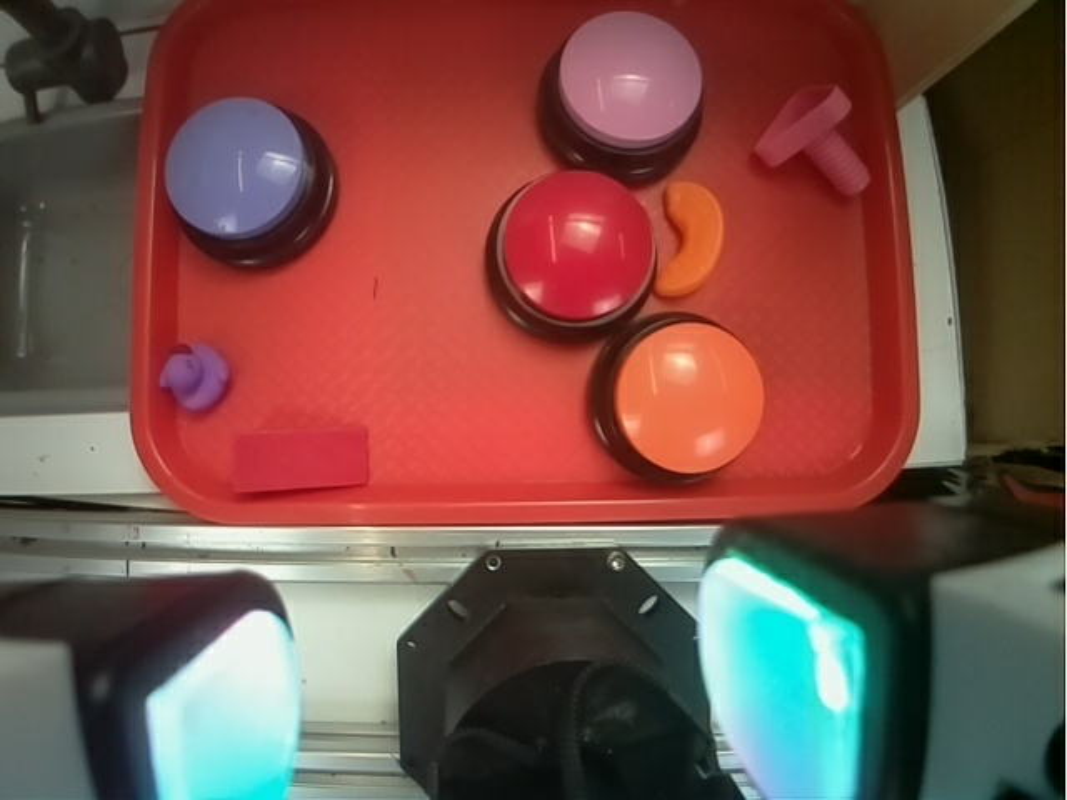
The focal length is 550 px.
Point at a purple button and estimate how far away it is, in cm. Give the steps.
Position in the image: (631, 82)
Edge pixels: (561, 80), (701, 80)
Apparent span = 701 - 561 = 140 px
Real span ~ 7.0 cm
Depth = focal length * real span / apparent span = 550 * 7.0 / 140 = 27.5 cm
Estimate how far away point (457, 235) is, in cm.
28.9
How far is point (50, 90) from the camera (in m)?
0.291
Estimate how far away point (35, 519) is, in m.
0.281
